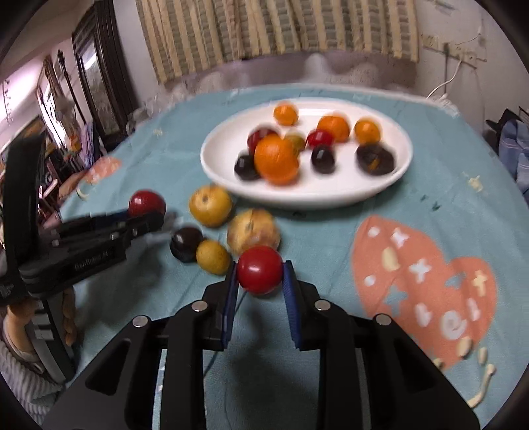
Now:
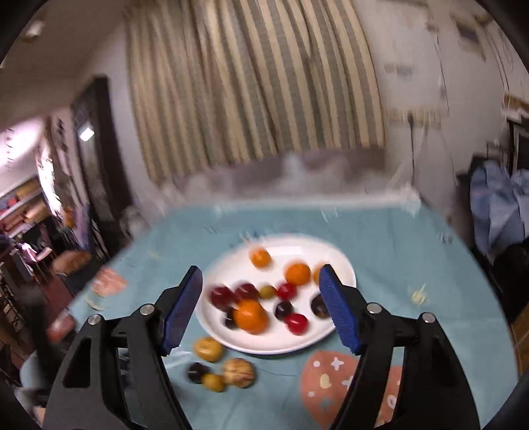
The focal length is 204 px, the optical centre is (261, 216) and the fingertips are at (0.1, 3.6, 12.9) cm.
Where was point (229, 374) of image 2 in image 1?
[239, 232]
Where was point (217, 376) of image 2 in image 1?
[219, 245]
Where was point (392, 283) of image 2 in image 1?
[446, 162]
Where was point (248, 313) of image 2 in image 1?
[274, 148]
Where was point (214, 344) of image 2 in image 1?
[218, 195]
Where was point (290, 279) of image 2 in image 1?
[326, 127]
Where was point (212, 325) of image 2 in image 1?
[219, 173]
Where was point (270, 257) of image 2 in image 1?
[300, 116]
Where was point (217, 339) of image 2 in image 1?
[225, 184]
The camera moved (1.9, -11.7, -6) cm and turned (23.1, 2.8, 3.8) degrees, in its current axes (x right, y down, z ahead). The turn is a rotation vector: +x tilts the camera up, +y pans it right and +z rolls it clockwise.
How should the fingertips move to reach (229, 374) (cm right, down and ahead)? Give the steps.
Match in image 1: (239, 232)
Lens distortion: too large to triangulate
Depth by eye ≈ 18.8 cm
Right of the camera ≈ -3.9 cm
Down from the camera ≈ 19.0 cm
Offset = (right, down, depth) - fingertips = (-3.9, 19.0, 18.8) - (0.1, 3.6, 12.9) = (-4.0, 15.4, 5.9) cm
Between the fingers? no
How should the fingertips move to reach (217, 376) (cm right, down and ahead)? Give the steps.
Match in image 1: (219, 245)
Lens distortion: too large to triangulate
Depth by eye ≈ 19.0 cm
Right of the camera ≈ -5.5 cm
Down from the camera ≈ 19.9 cm
Offset = (right, down, depth) - fingertips = (-5.5, 19.9, 19.0) - (0.1, 3.6, 12.9) = (-5.6, 16.3, 6.1) cm
Between the fingers? no
